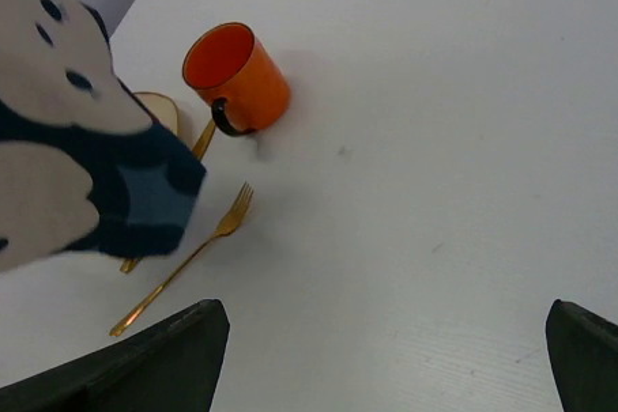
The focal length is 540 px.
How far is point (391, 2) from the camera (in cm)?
62.5
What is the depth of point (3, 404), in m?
0.076
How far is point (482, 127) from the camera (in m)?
0.504
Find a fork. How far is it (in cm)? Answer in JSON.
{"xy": [234, 216], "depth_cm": 56.1}
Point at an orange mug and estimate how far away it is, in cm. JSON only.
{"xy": [229, 68], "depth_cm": 58.9}
